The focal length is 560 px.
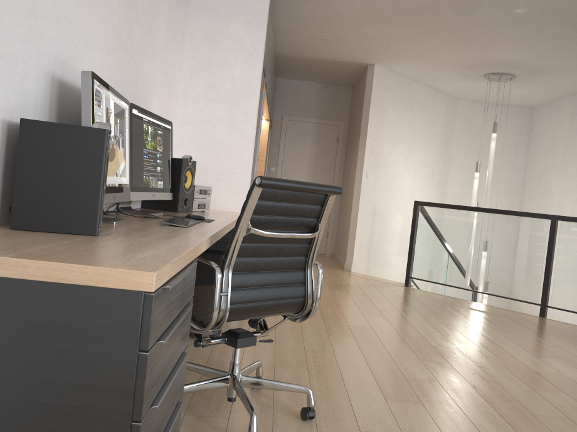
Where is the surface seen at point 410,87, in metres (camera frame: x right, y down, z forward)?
(1.71, -1.80, 7.74)

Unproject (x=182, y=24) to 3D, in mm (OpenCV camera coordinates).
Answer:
(-770, -1389, 4030)

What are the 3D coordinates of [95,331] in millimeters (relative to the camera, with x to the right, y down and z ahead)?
(-403, 242, 1175)

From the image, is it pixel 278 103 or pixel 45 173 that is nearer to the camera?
pixel 45 173

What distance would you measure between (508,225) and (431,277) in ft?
3.45

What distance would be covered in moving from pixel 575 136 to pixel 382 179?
2.64 metres

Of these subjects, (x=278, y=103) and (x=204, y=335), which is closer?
(x=204, y=335)

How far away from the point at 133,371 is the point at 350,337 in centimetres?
277

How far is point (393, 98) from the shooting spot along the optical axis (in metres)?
7.47

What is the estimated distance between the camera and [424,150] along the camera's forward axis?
8190mm

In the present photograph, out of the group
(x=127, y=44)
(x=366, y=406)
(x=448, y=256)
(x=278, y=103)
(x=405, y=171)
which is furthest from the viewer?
(x=278, y=103)

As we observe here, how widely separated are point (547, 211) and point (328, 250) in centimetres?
328

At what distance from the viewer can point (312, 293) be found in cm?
235

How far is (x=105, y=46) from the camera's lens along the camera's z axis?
2460 millimetres

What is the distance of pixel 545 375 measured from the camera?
3367 mm

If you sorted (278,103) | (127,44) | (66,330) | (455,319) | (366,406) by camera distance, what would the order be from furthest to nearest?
(278,103) > (455,319) > (127,44) > (366,406) > (66,330)

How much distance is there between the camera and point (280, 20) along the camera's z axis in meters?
5.74

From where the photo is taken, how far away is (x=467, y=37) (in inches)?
219

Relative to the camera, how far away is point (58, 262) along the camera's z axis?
3.85ft

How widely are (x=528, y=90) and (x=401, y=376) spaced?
5.89m

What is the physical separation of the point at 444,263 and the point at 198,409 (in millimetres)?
4330

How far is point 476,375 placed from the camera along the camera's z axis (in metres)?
3.23

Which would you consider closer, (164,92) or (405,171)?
(164,92)
